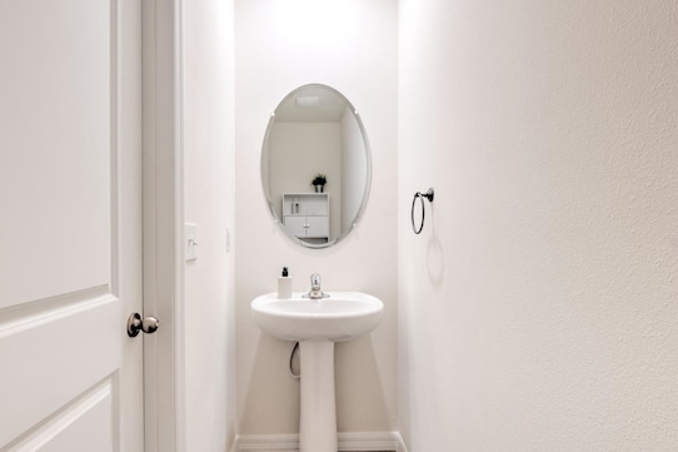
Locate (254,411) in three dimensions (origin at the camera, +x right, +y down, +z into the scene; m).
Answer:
(-0.45, 0.98, 1.80)

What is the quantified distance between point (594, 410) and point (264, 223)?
1.54 m

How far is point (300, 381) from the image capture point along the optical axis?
1.67m

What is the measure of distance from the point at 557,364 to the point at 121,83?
3.66 feet

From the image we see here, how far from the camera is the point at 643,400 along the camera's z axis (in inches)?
19.9

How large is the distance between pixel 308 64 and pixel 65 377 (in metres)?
1.77

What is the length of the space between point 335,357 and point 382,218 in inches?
30.7

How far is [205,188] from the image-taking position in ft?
4.21

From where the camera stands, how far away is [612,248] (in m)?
0.56

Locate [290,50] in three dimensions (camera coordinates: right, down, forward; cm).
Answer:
(-26, -93, 191)

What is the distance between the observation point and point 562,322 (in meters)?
0.67

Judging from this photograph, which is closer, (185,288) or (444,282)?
(185,288)

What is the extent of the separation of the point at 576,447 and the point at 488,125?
72 cm

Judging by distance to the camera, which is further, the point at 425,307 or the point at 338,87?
the point at 338,87

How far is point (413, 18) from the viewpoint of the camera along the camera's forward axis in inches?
65.4

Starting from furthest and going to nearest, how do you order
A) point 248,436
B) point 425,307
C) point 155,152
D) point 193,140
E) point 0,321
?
1. point 248,436
2. point 425,307
3. point 193,140
4. point 155,152
5. point 0,321

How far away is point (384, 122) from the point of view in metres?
1.96

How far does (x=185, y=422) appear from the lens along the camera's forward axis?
0.98 m

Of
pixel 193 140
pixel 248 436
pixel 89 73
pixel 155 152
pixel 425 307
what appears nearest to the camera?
pixel 89 73

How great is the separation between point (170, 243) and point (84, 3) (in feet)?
1.79

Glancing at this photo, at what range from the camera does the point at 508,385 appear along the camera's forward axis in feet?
2.72

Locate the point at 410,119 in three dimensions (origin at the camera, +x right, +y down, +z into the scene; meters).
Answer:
(0.33, -0.49, 1.70)

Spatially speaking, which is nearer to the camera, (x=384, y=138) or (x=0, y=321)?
(x=0, y=321)
